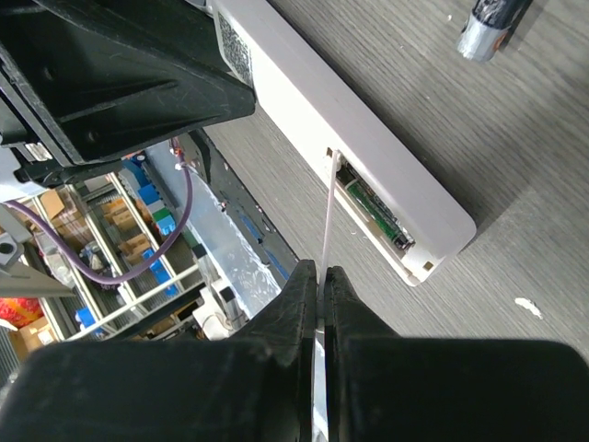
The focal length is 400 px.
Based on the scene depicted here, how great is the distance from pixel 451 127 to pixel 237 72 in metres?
0.113

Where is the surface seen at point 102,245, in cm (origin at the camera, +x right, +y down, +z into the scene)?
(-162.5, 20.8, 354.7)

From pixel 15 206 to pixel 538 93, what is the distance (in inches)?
18.33

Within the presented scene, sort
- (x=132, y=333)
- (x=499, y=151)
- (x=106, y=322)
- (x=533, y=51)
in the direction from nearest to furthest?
1. (x=533, y=51)
2. (x=499, y=151)
3. (x=132, y=333)
4. (x=106, y=322)

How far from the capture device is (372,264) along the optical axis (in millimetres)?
222

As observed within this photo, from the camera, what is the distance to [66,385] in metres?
0.034

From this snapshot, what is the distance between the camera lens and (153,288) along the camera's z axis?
11.118 feet

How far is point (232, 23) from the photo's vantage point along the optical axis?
17.2 centimetres

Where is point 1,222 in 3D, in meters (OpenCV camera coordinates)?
(-0.560, 0.003, 0.814)

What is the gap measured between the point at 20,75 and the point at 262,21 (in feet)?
0.294

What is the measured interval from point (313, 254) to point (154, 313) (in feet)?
9.901

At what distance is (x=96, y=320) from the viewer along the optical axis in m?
3.334

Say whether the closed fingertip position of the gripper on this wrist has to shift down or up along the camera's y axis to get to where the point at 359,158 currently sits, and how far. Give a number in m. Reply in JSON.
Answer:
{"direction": "up", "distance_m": 0.040}

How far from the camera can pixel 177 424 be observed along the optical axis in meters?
0.031

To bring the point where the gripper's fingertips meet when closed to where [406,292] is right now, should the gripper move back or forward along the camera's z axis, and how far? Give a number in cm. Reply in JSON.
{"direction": "forward", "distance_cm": 5.5}

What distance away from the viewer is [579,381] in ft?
0.099

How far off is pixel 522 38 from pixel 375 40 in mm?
53

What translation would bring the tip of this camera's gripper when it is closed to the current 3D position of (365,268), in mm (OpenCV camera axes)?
(32, 11, 84)

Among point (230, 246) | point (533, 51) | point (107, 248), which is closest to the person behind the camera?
point (533, 51)

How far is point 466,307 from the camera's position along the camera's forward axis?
164mm

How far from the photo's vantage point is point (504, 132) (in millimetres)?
105

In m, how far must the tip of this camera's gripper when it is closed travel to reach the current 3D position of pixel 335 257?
0.117

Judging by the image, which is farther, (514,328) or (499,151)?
(514,328)

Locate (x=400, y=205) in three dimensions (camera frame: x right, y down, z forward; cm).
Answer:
(3.7, -0.5, 13.5)

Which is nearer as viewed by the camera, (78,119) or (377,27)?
(377,27)

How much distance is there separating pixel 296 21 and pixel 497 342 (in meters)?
0.163
